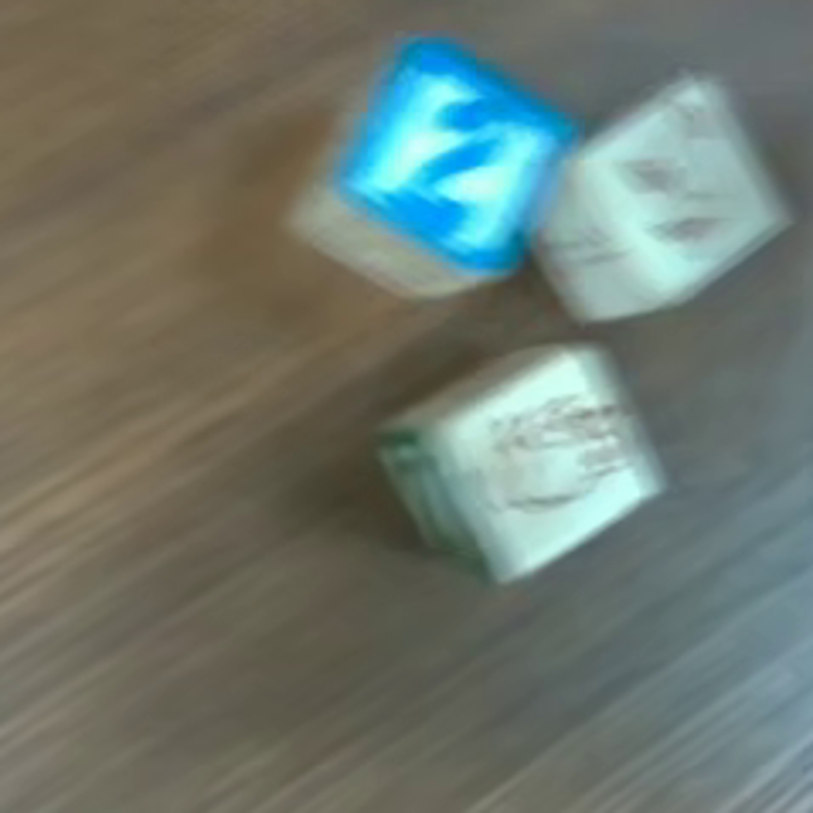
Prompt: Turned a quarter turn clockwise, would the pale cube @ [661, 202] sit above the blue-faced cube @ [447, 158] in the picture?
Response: no

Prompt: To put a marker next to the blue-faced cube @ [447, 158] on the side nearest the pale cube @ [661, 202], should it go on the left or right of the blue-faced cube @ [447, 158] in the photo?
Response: right

